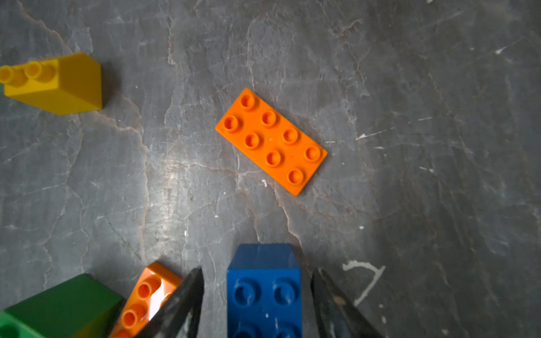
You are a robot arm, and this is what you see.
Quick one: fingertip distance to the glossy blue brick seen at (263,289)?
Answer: 2 cm
